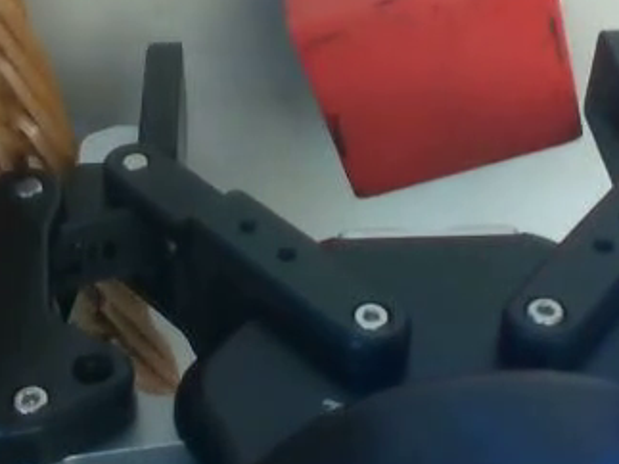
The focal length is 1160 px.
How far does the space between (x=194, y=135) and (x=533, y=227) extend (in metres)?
0.097

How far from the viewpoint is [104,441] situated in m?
0.144

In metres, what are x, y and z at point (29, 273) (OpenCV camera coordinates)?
(-0.039, 0.006, 0.159)

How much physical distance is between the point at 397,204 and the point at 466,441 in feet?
0.651

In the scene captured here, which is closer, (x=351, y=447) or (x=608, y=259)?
(x=351, y=447)

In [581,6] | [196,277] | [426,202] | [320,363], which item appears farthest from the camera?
[426,202]

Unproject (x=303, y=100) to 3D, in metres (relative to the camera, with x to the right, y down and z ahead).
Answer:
(-0.001, -0.032, 0.283)

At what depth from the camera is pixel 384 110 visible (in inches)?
8.89

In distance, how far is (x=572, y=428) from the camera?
0.115 meters

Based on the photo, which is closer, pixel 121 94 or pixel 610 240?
pixel 610 240

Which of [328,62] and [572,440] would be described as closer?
[572,440]

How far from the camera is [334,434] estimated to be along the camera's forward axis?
0.394 feet

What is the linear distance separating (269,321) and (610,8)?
158 mm

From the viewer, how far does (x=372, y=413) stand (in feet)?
0.393

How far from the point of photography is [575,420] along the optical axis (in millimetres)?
116

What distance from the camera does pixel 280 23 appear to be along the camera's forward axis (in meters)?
0.267

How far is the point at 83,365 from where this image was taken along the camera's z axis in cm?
14.5

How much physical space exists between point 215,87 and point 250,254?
13.5 cm

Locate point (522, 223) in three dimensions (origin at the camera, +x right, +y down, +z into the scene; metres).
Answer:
(0.057, -0.002, 0.319)

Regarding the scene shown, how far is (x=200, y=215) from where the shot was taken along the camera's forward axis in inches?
6.32

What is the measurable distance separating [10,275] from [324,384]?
5.0cm

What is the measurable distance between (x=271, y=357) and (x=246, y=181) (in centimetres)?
16.1

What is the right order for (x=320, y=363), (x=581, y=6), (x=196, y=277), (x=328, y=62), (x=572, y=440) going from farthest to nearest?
(x=581, y=6), (x=328, y=62), (x=196, y=277), (x=320, y=363), (x=572, y=440)
